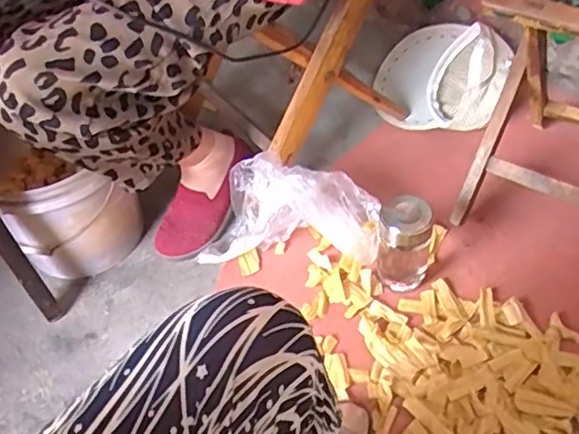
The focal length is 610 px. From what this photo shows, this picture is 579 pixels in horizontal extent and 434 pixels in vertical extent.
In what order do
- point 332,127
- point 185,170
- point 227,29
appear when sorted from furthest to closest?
point 332,127, point 185,170, point 227,29

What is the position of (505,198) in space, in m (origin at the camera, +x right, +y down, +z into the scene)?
(0.369, -0.031, 1.044)

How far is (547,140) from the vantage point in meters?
1.14

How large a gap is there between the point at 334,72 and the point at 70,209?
0.45 metres

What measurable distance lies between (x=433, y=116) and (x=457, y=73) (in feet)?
0.37

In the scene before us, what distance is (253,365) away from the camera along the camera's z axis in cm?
36.5

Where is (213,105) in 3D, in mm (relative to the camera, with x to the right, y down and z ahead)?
(-156, -230, 1255)

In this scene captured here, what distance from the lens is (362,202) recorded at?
0.95 meters

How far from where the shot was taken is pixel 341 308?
3.039 feet

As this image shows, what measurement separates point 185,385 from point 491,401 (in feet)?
1.90

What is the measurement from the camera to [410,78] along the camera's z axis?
1.26 metres

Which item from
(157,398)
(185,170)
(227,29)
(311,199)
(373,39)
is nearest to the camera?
(157,398)

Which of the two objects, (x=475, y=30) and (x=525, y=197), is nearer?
(x=525, y=197)

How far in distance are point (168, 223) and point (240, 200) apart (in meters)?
0.12

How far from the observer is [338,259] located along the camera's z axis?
0.99m

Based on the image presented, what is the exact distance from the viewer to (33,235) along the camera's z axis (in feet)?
2.92

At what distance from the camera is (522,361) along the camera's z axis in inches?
32.97

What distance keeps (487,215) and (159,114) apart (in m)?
0.57

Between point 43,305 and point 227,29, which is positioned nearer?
point 227,29

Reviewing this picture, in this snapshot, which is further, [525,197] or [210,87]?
[210,87]

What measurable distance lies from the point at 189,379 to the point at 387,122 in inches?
37.84

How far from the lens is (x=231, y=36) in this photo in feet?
2.50

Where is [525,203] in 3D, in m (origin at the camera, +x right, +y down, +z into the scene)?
(0.401, -0.022, 1.036)
